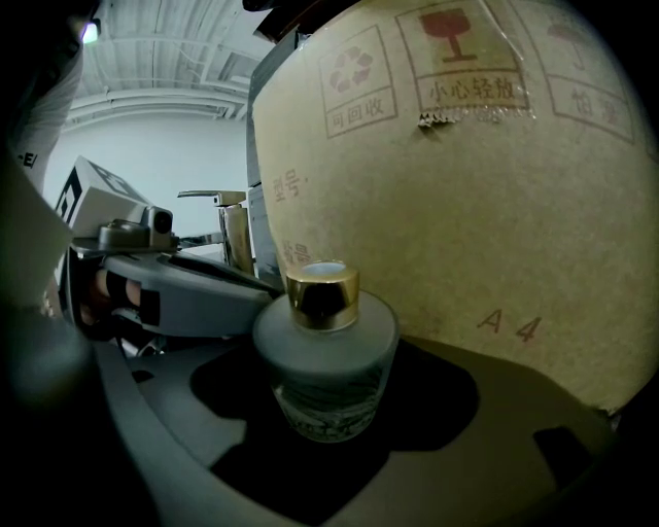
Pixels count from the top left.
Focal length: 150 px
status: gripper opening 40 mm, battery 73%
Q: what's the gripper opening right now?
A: 40 mm
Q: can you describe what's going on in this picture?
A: a wide, fisheye-style view shows a small glass bottle standing on a grey surface with dark markings. a big brown cardboard box with red chinese printing fills the right side, and on the left there's some grey equipment. behind it all there's a pale wall and a white ceiling with a light.
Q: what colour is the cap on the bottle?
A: shiny gold
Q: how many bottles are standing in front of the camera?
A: there's just one bottle.
Q: Find the real distance, not the image one, between point 402,126 and the cardboard box at 464,185.
A: 4.1 centimeters
